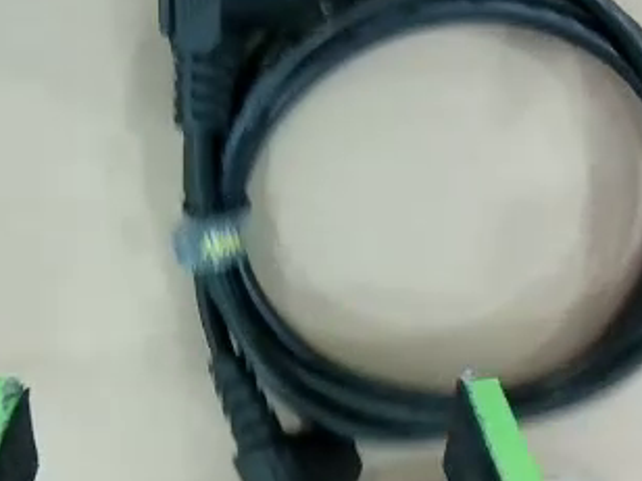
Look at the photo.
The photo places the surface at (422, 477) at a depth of 9.2 inches.
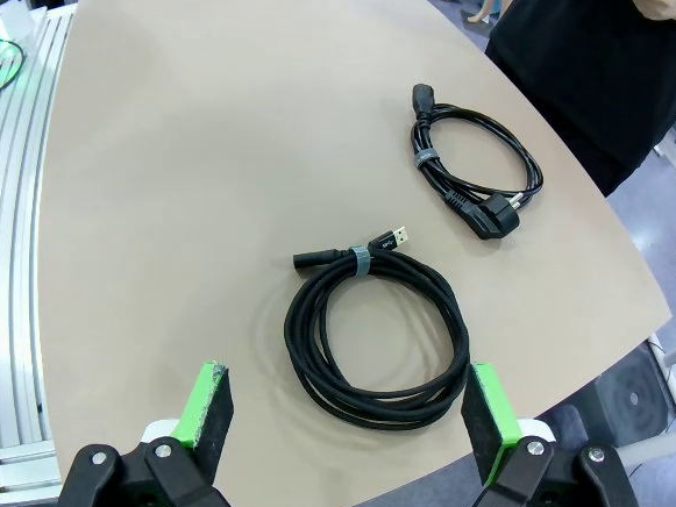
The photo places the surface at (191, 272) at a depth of 11.8 inches.
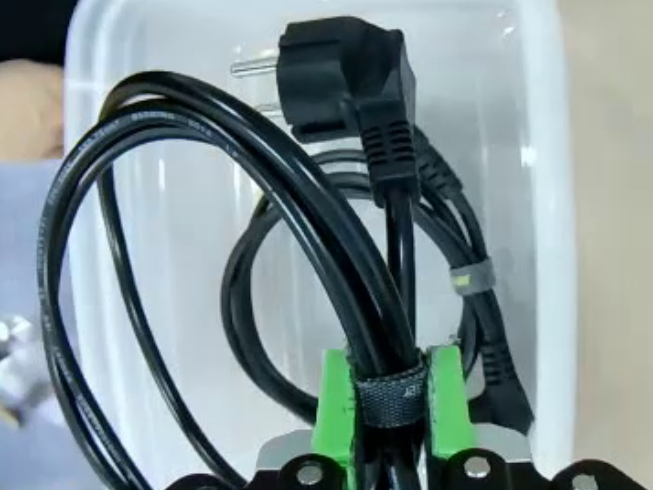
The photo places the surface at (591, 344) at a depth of 11.9 inches.
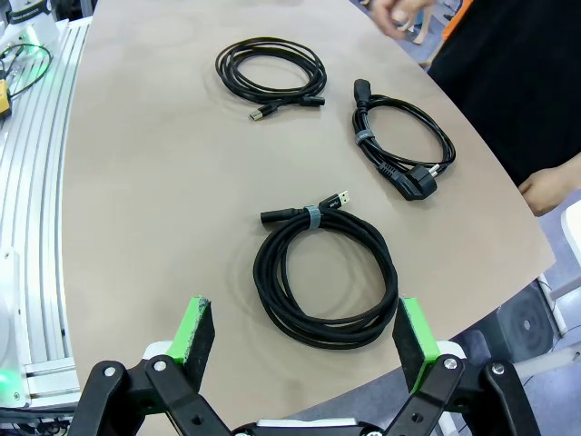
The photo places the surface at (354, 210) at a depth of 13.6 inches.
